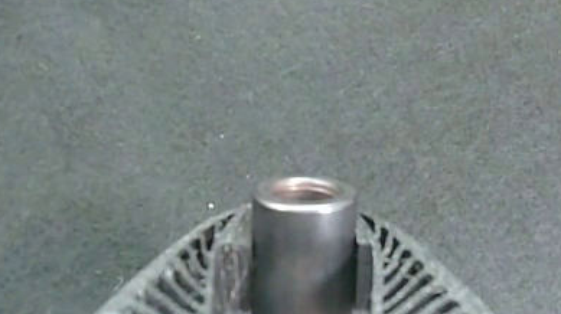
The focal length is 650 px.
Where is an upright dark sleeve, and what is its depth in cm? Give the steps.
Position in the image: (302, 304)
Edges: (251, 287), (354, 287)
Size in the image = 354 − 251 = 103 px
Real size ≈ 1.9 cm
Depth = focal length × real size / size in the image = 650 × 1.9 / 103 = 12.0 cm
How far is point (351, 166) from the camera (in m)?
0.186
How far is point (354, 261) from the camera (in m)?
0.122
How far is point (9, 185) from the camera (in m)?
0.166
